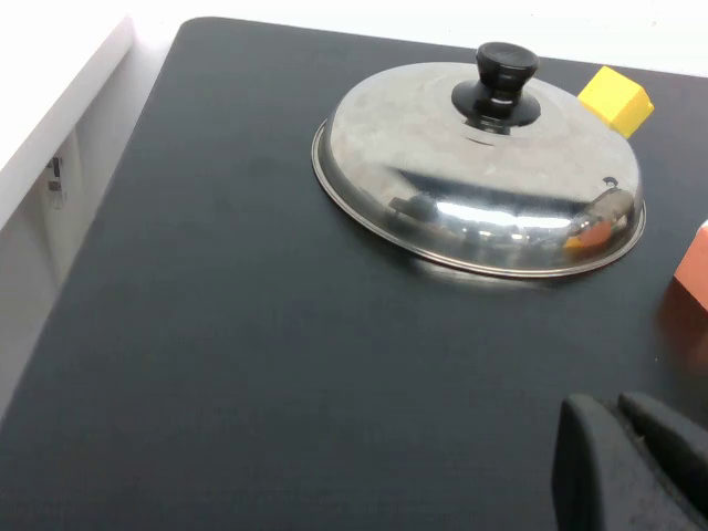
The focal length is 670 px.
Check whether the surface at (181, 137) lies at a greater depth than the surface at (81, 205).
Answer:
No.
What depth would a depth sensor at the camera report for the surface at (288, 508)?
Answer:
245mm.
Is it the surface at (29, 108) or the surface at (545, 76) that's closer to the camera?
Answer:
The surface at (29, 108).
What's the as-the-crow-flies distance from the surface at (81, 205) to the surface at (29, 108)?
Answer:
271mm.
